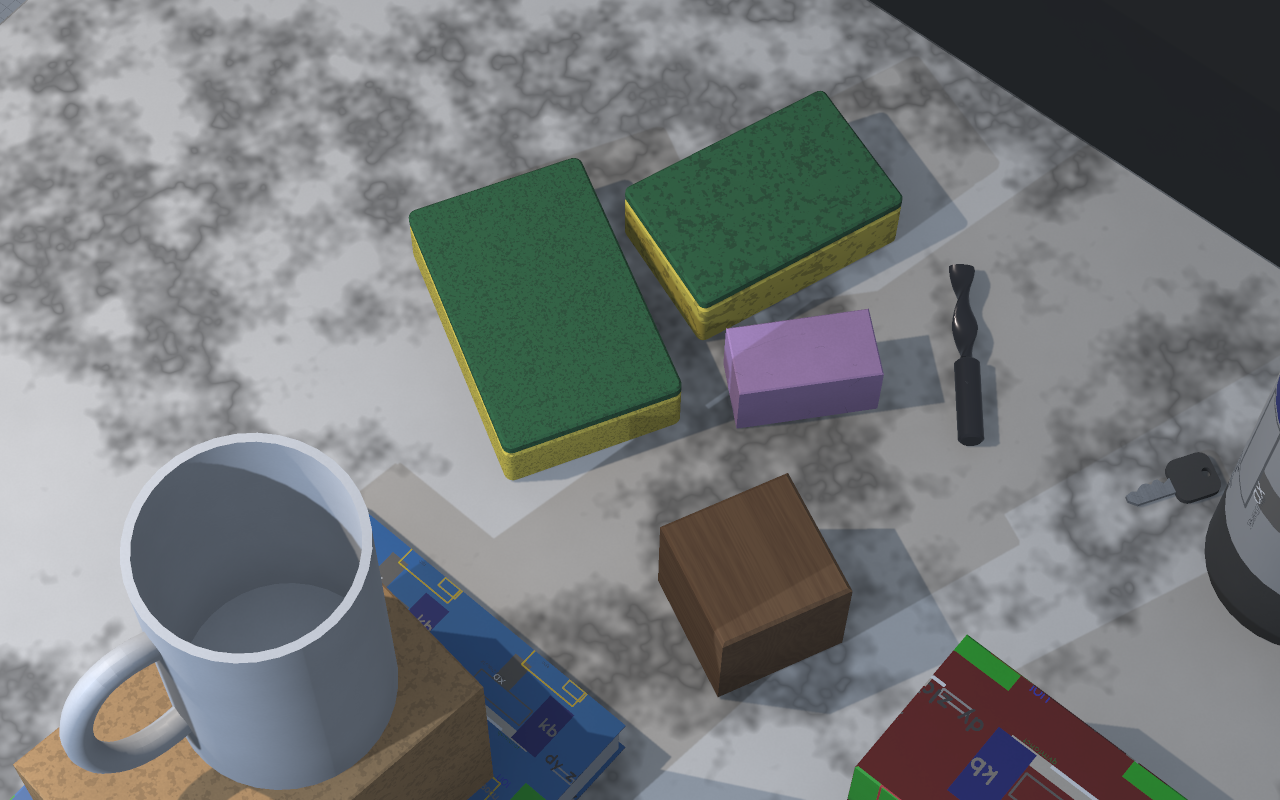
Query: Which lies at the greater depth: the key seen at column 1181, row 482 or the mug seen at column 249, row 586?
[A] the key
[B] the mug
Result: [A]
Query: Report the depth value at the sponge seen at column 761, row 214.
[A] 195.4 centimeters
[B] 108.4 centimeters
[C] 352.2 centimeters
Result: [B]
Query: Let me know the depth of the point at column 891, row 749.
[A] 43.4 centimeters
[B] 205.1 centimeters
[C] 94.4 centimeters
Result: [C]
Query: How far is the sponge seen at column 761, row 214 located from the mug seen at column 249, row 586?
[A] 58.2 centimeters
[B] 28.1 centimeters
Result: [B]
Query: the depth at the point at column 113, row 554?
[A] 54.4 centimeters
[B] 105.2 centimeters
[C] 28.1 centimeters
Result: [B]
Query: How far is the point at column 1240, row 145 from me, looking through this camera?
[A] 158.7 centimeters
[B] 101.6 centimeters
Result: [A]
